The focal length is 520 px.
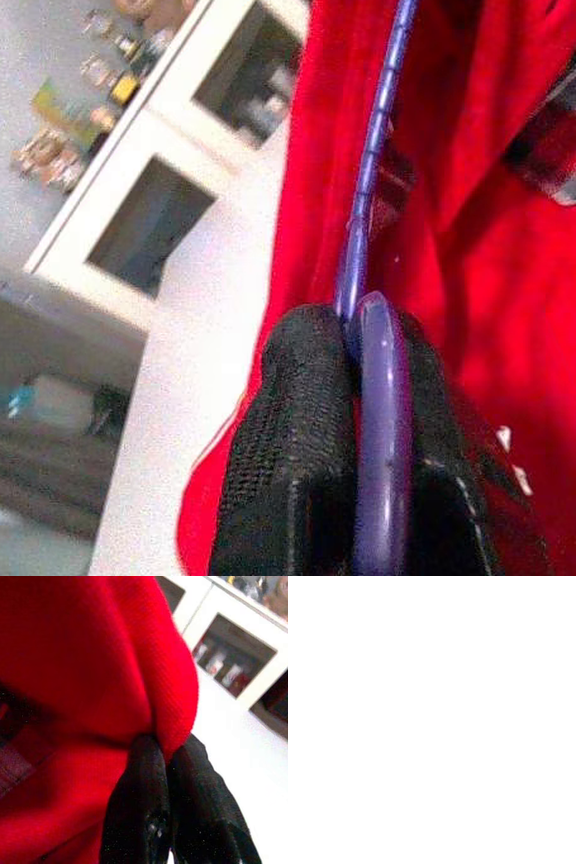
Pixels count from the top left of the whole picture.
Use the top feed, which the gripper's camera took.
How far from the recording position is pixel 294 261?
12.4cm

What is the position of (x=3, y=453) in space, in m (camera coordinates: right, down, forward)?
(-0.641, 0.374, 1.169)

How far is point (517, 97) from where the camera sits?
178 mm

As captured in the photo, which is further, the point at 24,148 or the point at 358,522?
the point at 24,148

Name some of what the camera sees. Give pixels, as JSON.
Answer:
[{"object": "purple hanger", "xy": [379, 420]}]

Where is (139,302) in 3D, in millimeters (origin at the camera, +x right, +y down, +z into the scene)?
(-288, 28, 1009)

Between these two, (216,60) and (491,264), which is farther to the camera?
(216,60)

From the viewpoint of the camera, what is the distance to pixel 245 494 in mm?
60

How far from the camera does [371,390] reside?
0.061 m

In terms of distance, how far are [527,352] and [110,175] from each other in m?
0.896

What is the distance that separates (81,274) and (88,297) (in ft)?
0.138

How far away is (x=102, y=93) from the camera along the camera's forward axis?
48.84 inches

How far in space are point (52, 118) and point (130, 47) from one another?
0.808ft

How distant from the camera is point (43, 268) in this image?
3.078ft

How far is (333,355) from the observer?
0.075 meters

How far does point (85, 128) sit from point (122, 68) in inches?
6.90

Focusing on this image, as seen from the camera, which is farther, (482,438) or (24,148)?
(24,148)

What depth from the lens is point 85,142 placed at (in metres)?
1.229
